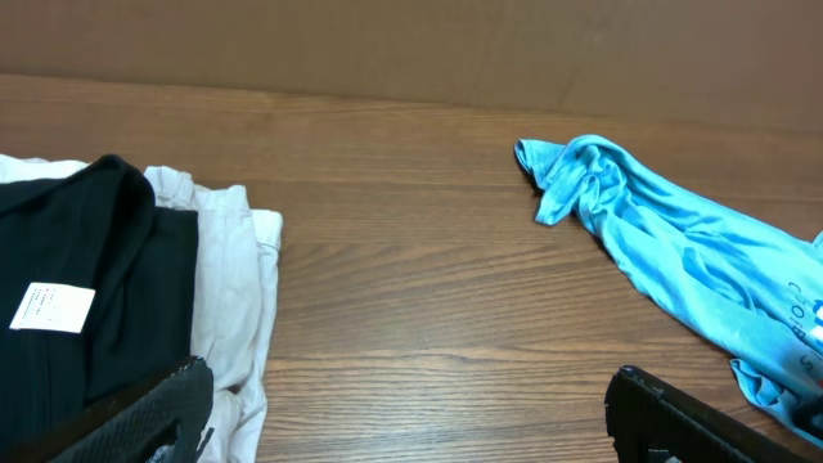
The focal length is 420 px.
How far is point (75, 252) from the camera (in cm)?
24.5
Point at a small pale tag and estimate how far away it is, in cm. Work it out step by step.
Pixel: (55, 304)
Edge pixels: (50, 329), (53, 284)
Size in the image = √((53 - 50)² + (329 - 284)²) = 45 px
Physical size ≈ 2.6 cm
Distance = focal length · physical size / size in the image = 420 · 2.6 / 45 = 24.3 cm
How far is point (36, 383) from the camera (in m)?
0.223
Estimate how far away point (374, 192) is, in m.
0.504
